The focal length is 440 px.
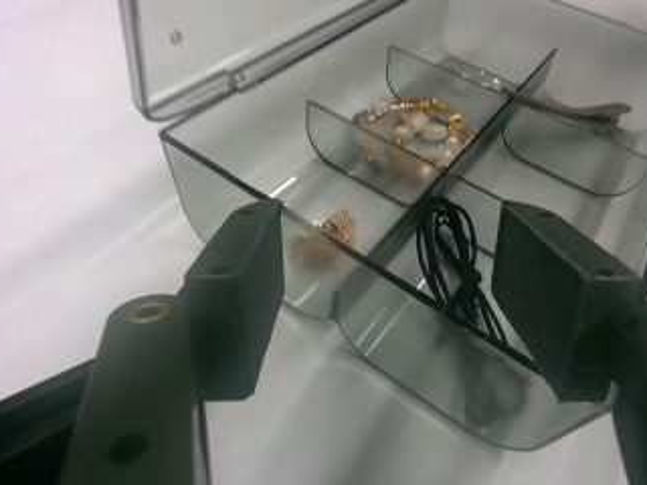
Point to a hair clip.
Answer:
(569, 108)

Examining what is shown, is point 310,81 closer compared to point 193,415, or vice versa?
point 193,415

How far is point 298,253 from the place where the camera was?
0.368ft

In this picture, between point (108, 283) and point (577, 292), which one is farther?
point (108, 283)

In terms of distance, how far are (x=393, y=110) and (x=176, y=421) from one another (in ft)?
0.538

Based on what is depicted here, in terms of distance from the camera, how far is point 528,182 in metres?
0.179

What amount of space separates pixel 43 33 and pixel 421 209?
225 millimetres

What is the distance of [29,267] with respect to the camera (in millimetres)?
147

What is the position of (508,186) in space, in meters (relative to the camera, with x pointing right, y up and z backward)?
(0.077, 0.023, -0.177)

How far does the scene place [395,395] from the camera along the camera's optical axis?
12.3 centimetres

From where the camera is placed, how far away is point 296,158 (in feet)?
0.576

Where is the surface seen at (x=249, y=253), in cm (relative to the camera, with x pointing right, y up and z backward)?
(-1.2, -0.2, -7.4)

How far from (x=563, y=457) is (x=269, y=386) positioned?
82mm

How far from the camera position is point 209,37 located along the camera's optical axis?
0.417 feet

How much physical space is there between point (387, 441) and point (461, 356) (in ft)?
0.125

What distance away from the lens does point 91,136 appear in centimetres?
18.9

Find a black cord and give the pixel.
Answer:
[451, 251]

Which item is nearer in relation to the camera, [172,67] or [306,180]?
[172,67]

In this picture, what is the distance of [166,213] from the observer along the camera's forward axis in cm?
16.4
